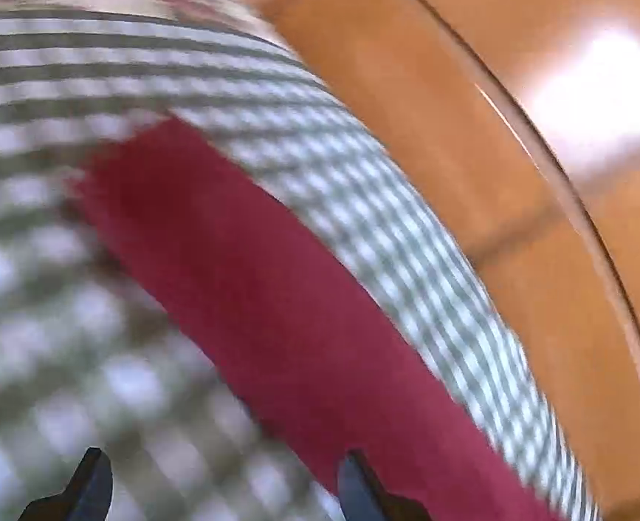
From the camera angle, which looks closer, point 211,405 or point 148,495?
point 148,495

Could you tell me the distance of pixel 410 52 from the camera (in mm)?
482

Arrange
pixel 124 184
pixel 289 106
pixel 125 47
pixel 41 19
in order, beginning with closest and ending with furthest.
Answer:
pixel 124 184
pixel 41 19
pixel 125 47
pixel 289 106

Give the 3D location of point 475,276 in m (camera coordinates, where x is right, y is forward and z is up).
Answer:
(0.167, 0.474, -0.011)

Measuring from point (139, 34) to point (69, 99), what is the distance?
0.116 m

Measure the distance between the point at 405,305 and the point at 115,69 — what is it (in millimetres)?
258

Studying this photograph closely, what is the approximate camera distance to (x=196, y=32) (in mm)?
353

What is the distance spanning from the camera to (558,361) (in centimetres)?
47.3

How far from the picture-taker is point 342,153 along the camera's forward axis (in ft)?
1.336

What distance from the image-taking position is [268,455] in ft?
0.595

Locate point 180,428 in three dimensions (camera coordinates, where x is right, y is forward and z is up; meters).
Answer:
(-0.052, 0.159, -0.062)

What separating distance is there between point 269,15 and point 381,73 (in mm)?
174

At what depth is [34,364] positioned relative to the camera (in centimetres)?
12.9

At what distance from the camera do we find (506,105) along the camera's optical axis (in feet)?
1.468

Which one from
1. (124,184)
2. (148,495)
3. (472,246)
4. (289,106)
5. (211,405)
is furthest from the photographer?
(472,246)

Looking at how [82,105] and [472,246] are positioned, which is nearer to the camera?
[82,105]

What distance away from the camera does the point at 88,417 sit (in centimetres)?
13.3

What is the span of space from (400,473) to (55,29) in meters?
0.336

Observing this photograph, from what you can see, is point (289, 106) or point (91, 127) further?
point (289, 106)

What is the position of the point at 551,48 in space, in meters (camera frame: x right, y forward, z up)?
(0.251, 0.405, 0.230)

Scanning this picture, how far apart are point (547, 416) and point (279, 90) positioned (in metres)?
0.430

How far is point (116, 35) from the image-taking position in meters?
0.275

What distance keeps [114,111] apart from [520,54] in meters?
0.405
